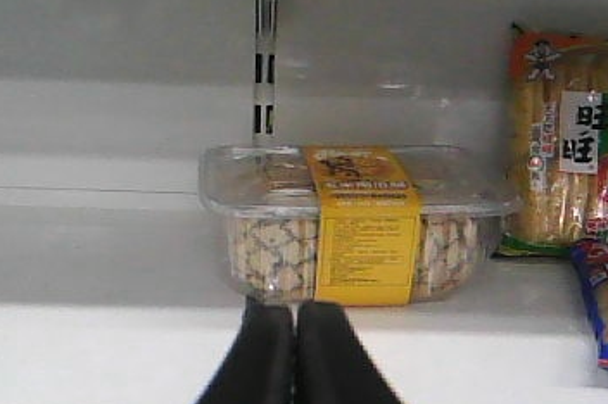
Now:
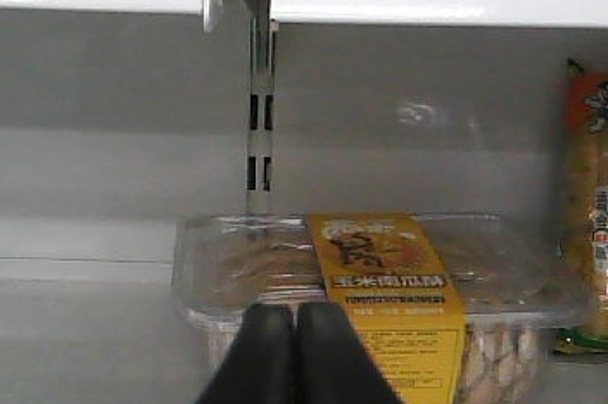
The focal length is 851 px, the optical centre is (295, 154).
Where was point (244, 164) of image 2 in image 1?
[251, 111]
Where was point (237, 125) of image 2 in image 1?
[246, 78]
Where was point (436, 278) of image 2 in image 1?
[400, 183]
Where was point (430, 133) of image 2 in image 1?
[402, 85]
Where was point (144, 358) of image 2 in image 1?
[172, 258]
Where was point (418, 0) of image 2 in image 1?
out of view
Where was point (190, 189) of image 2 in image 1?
[207, 131]
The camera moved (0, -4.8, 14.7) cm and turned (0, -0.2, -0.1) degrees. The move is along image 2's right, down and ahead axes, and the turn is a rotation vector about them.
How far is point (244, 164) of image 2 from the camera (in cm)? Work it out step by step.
Same point in image 1: (251, 111)
Lens distortion: small
With the camera's turn undone = (251, 111) rotated by (0, 0.2, 0.1) degrees = (254, 111)
Parallax in y = 111 − 164 = -53 px
Pixels from centre = 111 − 154 = -43 px
Depth = (focal length × move down − pixels from centre × move ahead) ÷ parallax = (851 × (-4.8) − (-43) × 14.7) ÷ (-53) = (-4084.8 − (-632.1)) ÷ (-53) = -3452.7 ÷ (-53) = 65.1 cm
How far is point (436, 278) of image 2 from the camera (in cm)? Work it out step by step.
Same point in image 1: (400, 183)
Lens distortion: small
With the camera's turn undone = (400, 183) rotated by (0, 0.2, 0.1) degrees = (403, 183)
Parallax in y = 183 − 278 = -95 px
Pixels from centre = 183 − 154 = 29 px
Depth = (focal length × move down − pixels from centre × move ahead) ÷ parallax = (851 × (-4.8) − 29 × 14.7) ÷ (-95) = (-4084.8 − 426.3) ÷ (-95) = -4511.1 ÷ (-95) = 47.5 cm
